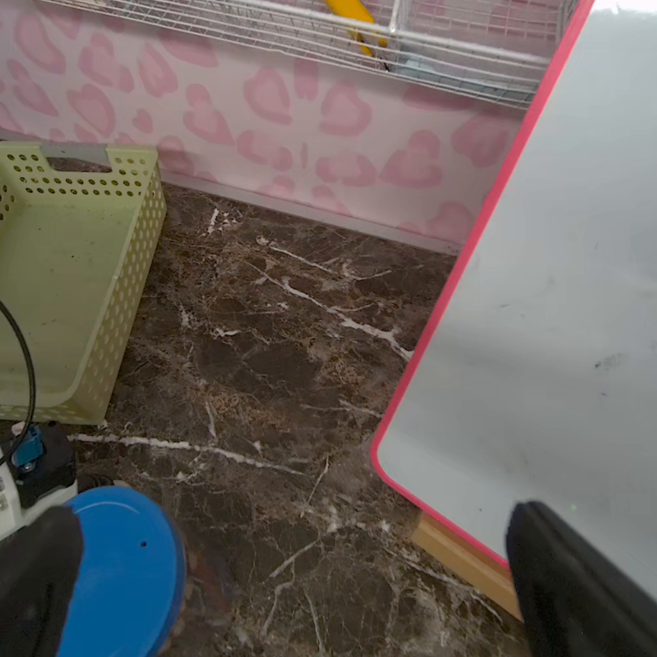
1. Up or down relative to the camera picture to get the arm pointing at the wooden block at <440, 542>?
Down.
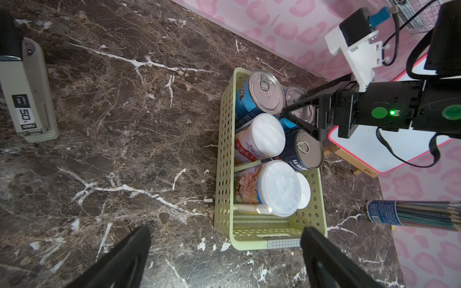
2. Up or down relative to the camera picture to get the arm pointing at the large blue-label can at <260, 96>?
Up.
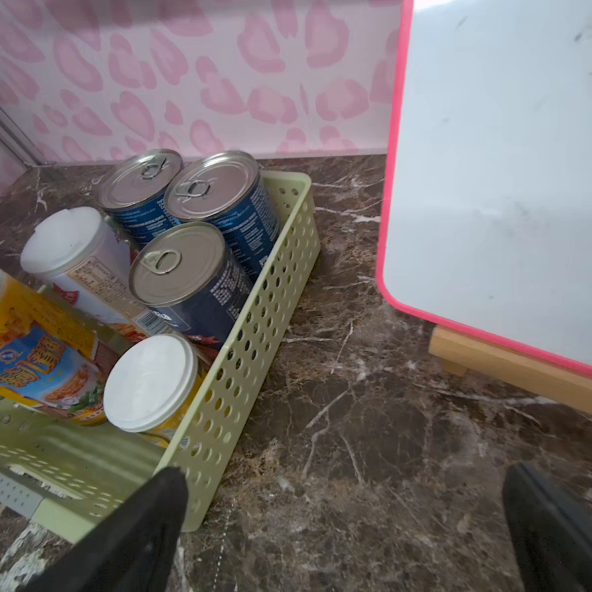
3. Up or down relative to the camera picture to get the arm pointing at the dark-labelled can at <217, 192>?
Up.
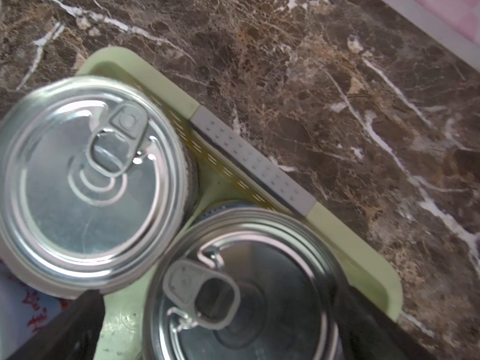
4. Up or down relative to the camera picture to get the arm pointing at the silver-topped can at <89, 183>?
Up.
